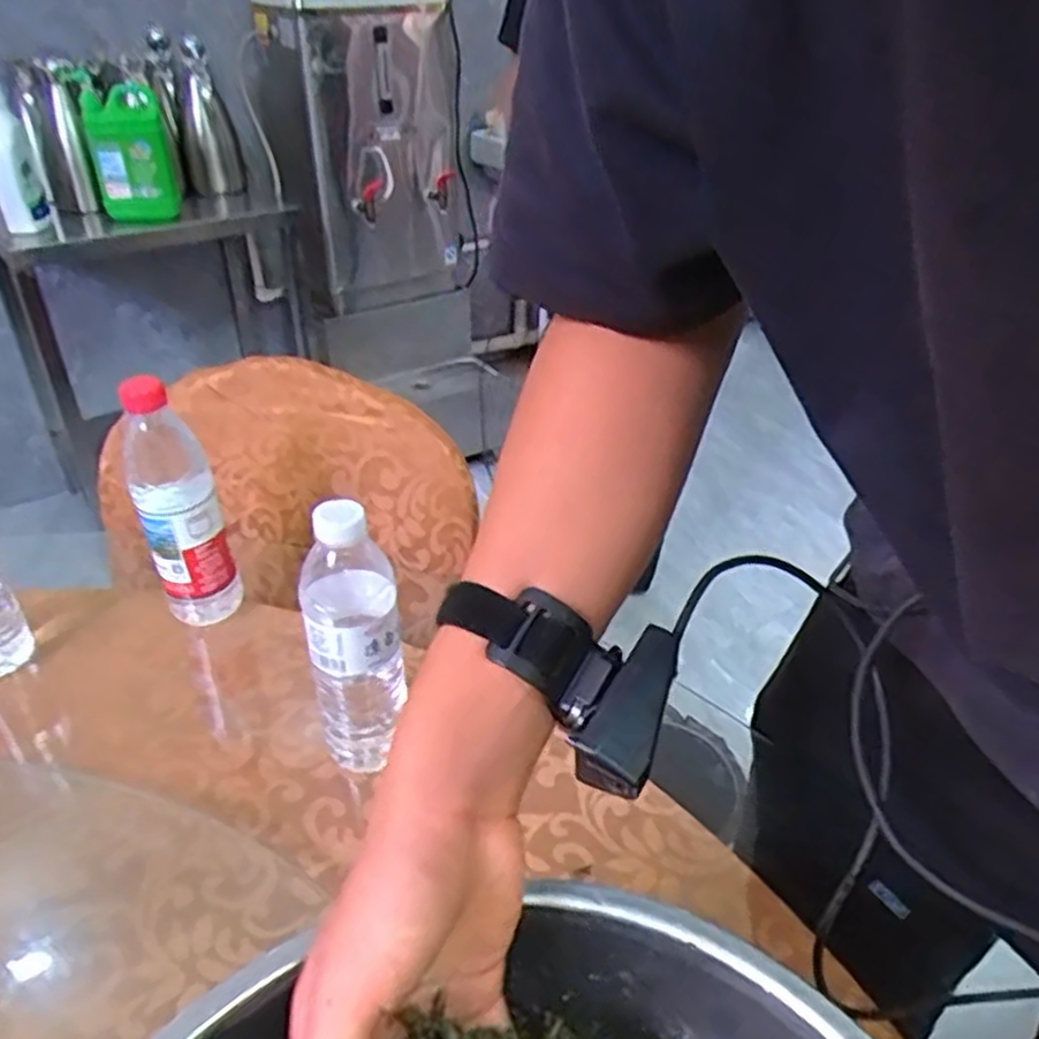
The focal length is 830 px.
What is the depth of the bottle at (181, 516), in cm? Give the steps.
Edges: (135, 375), (216, 623)
True span ≈ 21.7 cm
Span in pixels = √((216 − 135)² + (623 − 375)²) = 261 px
Depth = focal length × true span / span in pixels = 830 × 21.7 / 261 = 69.0 cm
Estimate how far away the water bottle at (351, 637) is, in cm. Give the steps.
Edges: (328, 499), (378, 772)
True span ≈ 19.1 cm
Span in pixels = √((378 − 328)² + (772 − 499)²) = 278 px
Depth = focal length × true span / span in pixels = 830 × 19.1 / 278 = 57.0 cm
